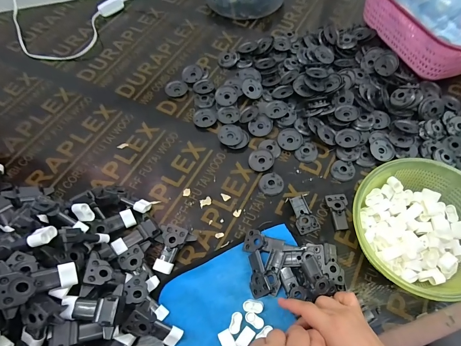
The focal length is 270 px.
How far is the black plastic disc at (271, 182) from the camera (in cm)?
44.2
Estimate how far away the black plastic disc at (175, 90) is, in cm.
52.4
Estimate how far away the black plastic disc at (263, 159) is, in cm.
45.9
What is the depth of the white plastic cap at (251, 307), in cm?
35.4
